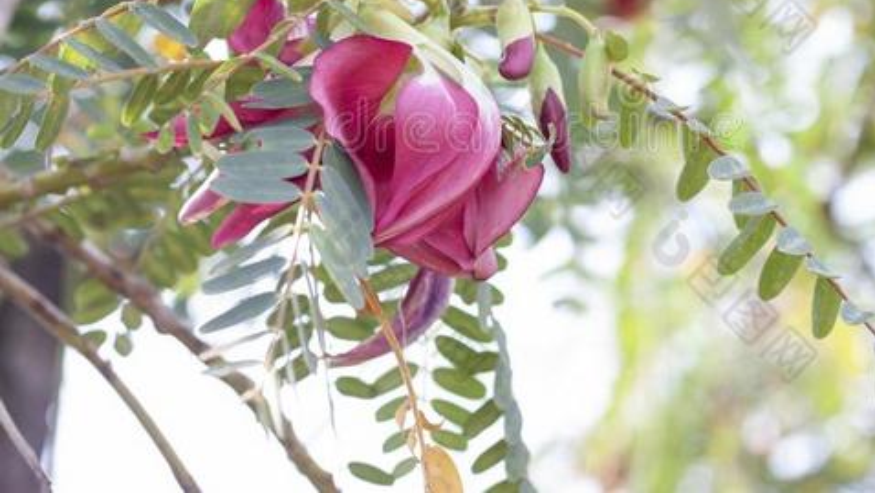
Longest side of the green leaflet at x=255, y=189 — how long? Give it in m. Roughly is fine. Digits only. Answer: 0.03
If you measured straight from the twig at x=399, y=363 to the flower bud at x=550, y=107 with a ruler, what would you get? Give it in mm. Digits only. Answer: 105
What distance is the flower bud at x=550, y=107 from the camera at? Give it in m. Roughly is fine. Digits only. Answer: 0.99
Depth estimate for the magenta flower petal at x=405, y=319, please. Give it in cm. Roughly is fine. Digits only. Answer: 101
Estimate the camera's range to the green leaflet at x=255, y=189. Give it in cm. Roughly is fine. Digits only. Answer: 92
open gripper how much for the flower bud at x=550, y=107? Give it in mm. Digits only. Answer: 11
